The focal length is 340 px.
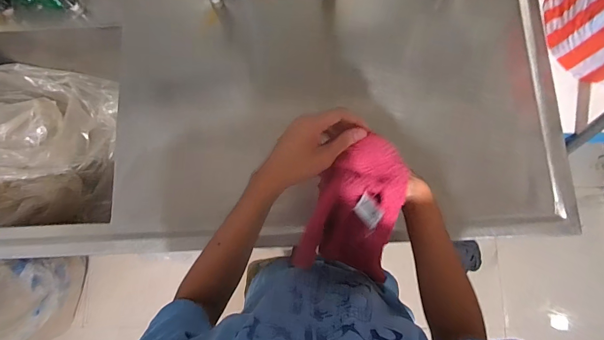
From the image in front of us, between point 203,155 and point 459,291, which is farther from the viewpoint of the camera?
point 203,155

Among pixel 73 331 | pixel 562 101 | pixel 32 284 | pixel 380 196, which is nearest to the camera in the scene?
pixel 380 196

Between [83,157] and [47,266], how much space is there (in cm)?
48.5

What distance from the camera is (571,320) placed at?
5.767 ft

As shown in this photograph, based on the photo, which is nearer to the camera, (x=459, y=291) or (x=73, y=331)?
(x=459, y=291)

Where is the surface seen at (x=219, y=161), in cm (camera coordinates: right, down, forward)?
(-16.9, -1.8, 69.0)

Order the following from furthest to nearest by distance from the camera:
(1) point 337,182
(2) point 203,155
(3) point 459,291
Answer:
(2) point 203,155 → (3) point 459,291 → (1) point 337,182

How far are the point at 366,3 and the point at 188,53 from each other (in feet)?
1.393

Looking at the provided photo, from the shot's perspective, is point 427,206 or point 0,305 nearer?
point 427,206

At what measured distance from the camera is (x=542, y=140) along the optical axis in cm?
67.4

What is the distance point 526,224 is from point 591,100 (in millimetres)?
347

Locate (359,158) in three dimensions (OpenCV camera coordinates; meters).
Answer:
(0.070, -0.015, 0.415)

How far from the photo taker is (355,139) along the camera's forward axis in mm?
408

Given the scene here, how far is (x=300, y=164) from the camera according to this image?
0.413 metres

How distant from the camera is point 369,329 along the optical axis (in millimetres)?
334

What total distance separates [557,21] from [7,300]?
1596 mm

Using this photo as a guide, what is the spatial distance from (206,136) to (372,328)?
1.593ft

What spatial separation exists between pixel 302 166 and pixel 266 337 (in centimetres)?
19.0

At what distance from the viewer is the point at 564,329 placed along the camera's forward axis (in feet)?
5.875

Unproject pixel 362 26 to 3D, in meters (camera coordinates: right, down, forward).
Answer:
(0.148, -0.350, 0.825)

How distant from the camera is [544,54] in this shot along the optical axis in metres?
0.718

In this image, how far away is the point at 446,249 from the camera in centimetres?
47.7

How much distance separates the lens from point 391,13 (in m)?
0.812
